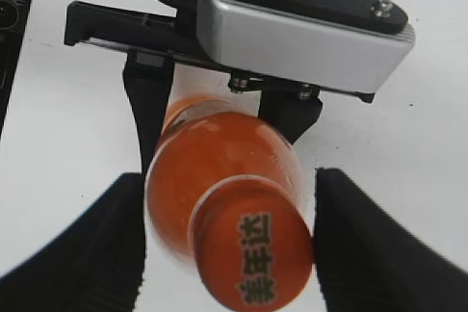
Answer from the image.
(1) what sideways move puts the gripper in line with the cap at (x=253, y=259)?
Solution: right 5 mm
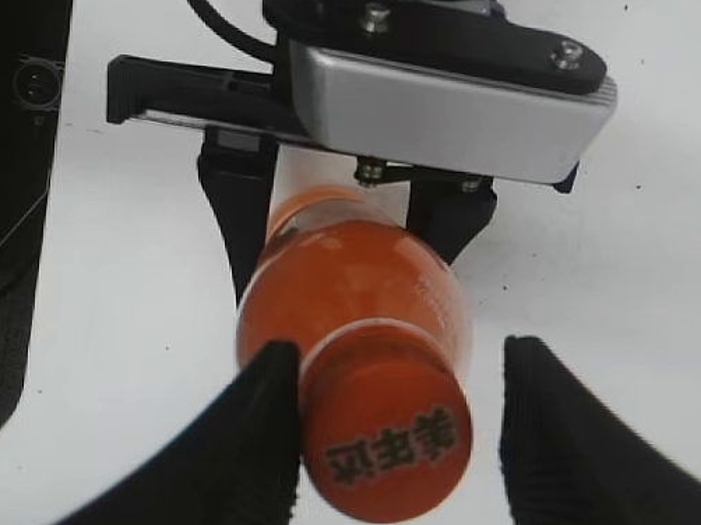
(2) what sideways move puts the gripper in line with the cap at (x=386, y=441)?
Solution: left 4 mm
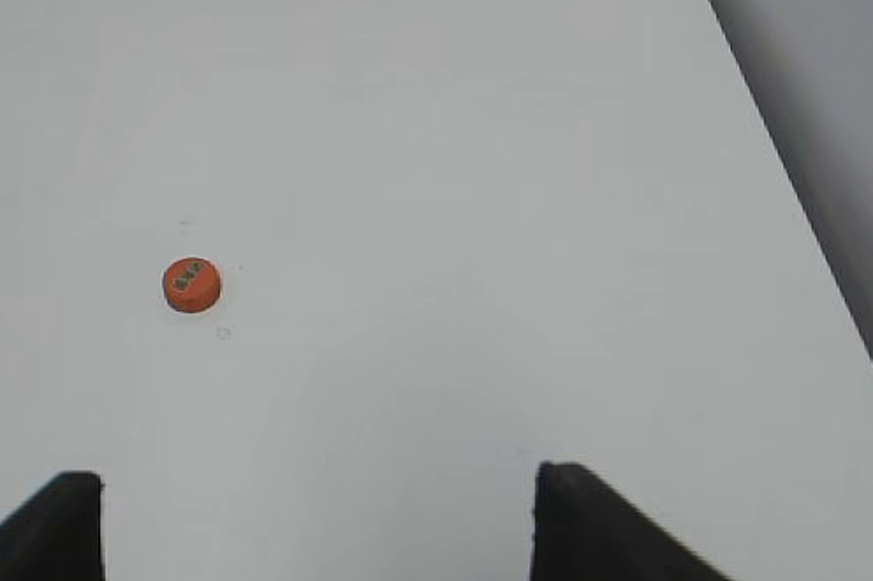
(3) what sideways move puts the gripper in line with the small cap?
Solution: left 60 mm
